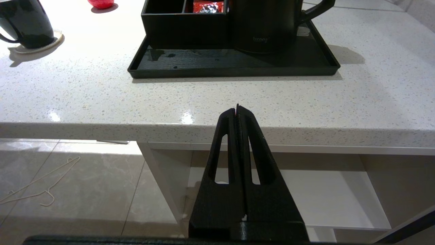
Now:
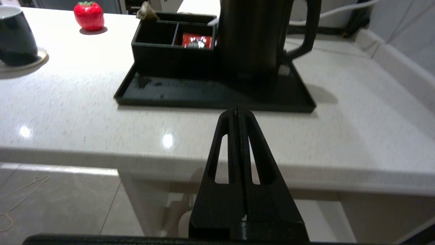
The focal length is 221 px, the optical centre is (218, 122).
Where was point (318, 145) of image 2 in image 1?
[342, 107]
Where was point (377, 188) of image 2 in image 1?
[409, 151]
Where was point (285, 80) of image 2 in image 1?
[304, 42]
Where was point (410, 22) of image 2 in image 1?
out of view
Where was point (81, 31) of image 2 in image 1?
[92, 10]
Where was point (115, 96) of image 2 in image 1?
[128, 70]
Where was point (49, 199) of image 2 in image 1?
[82, 178]
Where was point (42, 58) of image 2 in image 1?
[58, 38]
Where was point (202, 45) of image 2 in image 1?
[213, 11]
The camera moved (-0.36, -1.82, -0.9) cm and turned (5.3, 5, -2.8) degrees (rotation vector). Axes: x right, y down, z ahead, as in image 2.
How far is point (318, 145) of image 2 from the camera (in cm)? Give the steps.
Same point in image 1: (342, 107)
Lens distortion: small
With the camera's turn undone = (342, 107) rotated by (-5.3, -5, 2.8) degrees = (318, 133)
Parallax in y = 133 - 145 = -12 px
Pixels from centre = 133 - 122 = 11 px
Depth = (focal length * move down - pixels from centre * move ahead) / parallax = (221 * (-1.82) - 11 * (-0.9)) / (-12) = (-402.22 - (-9.9)) / (-12) = -392.32 / (-12) = 32.7 cm
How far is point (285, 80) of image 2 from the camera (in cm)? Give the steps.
Same point in image 1: (304, 42)
Lens distortion: small
With the camera's turn undone = (304, 42) rotated by (-5.3, -5, 2.8) degrees = (284, 70)
Parallax in y = 70 - 80 = -10 px
Pixels from centre = 70 - 122 = -52 px
Depth = (focal length * move down - pixels from centre * move ahead) / parallax = (221 * (-1.82) - (-52) * (-0.9)) / (-10) = (-402.22 - 46.8) / (-10) = -449.02 / (-10) = 44.9 cm
